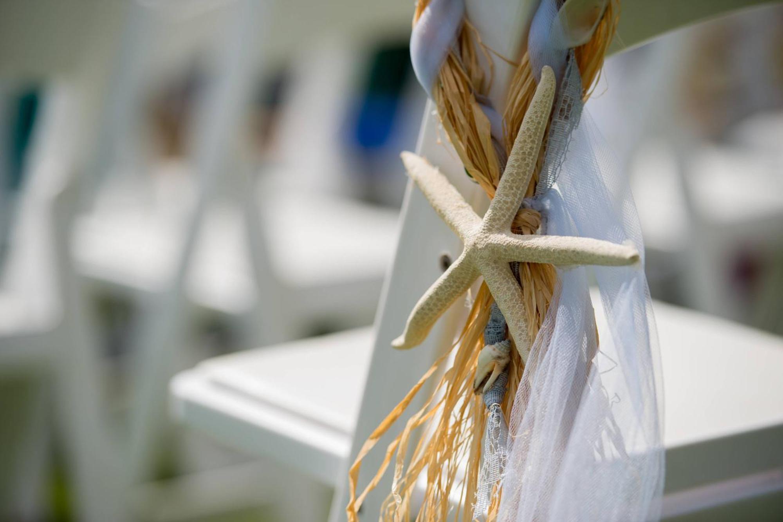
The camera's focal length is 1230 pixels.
Which object lies further away from the lens, the white starfish at pixel 499,236 or the chair seat at pixel 224,252? chair seat
Checking: how far is pixel 250,308 from my camera right now in cm? Number only. 138.6
Range to pixel 622,316 in cm? Number only. 60.0
